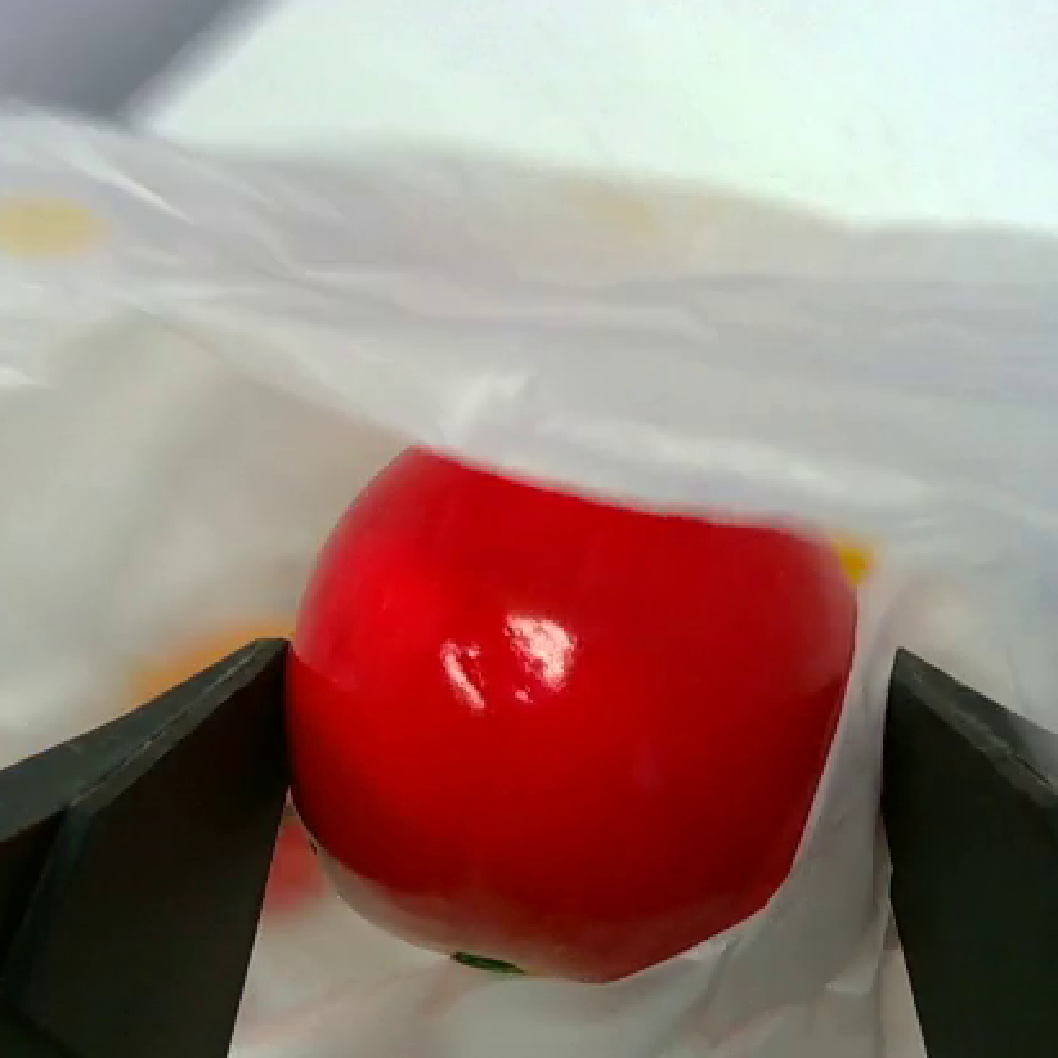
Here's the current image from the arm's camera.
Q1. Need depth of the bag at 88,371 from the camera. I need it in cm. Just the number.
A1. 31.7

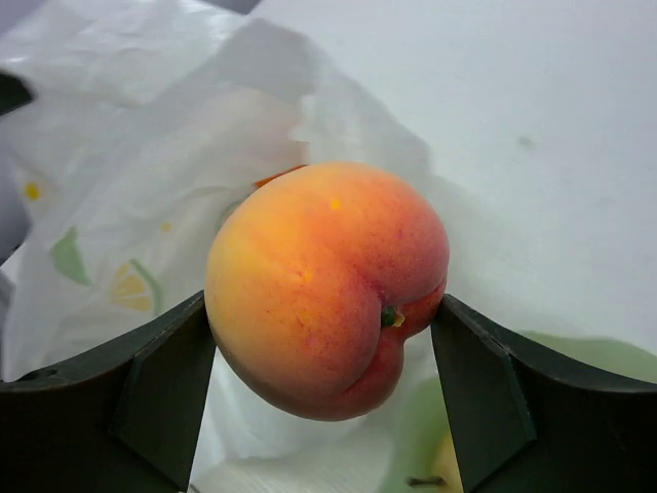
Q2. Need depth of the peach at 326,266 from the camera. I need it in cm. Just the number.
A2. 10.2

